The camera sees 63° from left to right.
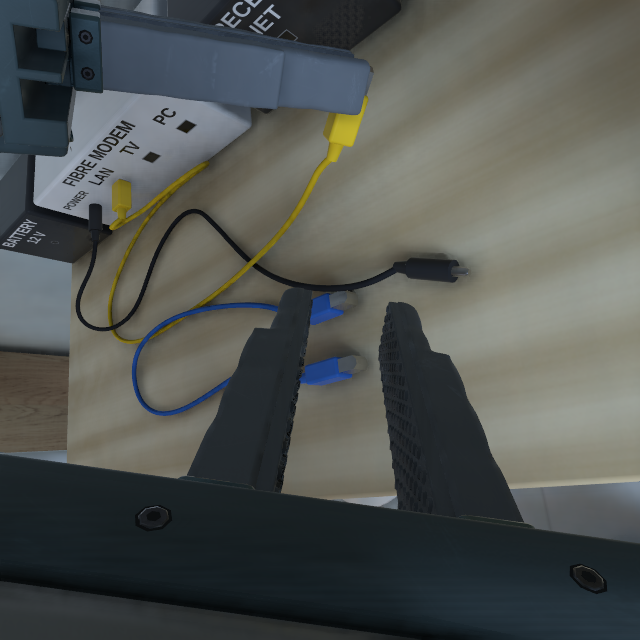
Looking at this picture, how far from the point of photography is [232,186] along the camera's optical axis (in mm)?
427

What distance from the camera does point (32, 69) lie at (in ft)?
0.548

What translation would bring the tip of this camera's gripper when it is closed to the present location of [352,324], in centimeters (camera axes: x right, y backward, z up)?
(1.0, -11.3, -0.1)

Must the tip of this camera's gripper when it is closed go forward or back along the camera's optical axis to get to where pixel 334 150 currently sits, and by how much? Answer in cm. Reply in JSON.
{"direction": "forward", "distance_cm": 7.3}

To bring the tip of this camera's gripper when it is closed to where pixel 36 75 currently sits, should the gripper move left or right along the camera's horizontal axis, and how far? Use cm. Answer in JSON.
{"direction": "left", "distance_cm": 10.1}

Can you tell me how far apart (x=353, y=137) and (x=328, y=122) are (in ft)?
0.050

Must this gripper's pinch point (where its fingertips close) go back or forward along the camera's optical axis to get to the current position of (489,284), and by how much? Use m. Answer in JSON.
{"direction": "forward", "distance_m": 0.055}

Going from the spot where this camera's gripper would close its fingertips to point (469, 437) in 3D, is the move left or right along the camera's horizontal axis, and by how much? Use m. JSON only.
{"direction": "right", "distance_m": 0.023}

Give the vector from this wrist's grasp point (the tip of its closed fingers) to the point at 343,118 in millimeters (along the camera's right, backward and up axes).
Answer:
(2, -61, 105)

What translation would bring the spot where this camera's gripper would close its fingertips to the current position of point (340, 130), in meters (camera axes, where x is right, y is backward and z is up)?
(0.000, -0.064, 0.100)

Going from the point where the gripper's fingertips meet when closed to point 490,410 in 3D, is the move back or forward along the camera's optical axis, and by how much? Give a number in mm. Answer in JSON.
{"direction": "forward", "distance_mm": 46}

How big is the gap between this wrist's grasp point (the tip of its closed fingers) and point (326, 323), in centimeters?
12.8

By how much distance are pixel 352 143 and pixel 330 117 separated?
0.058ft

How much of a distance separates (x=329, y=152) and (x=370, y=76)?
43 millimetres

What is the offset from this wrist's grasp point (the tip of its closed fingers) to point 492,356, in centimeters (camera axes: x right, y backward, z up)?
(7.4, -4.9, -1.7)

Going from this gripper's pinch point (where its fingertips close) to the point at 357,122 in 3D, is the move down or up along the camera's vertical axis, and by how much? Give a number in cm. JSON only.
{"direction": "up", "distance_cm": 10.4}

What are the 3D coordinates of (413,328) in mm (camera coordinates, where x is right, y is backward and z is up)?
(32, -178, -3)

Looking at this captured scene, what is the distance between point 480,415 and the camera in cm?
25.7

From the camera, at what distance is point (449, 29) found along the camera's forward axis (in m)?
0.301

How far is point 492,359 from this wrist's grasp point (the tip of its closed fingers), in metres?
0.091
